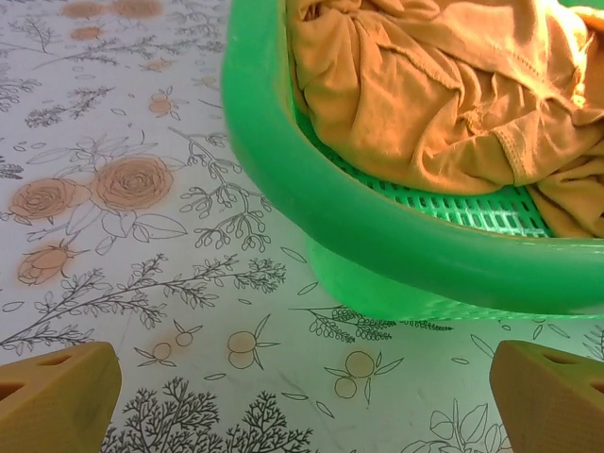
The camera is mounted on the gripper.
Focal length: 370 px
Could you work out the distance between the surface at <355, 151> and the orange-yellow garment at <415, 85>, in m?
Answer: approx. 0.055 metres
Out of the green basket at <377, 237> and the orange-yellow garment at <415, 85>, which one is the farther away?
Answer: the orange-yellow garment
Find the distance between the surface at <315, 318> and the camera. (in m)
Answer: approx. 0.158 metres
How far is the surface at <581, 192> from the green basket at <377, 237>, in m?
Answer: approx. 0.175 metres
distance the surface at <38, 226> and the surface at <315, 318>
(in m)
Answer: approx. 0.134 metres
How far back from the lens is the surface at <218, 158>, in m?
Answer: approx. 0.210 metres
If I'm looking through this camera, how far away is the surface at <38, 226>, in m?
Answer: approx. 0.170 metres
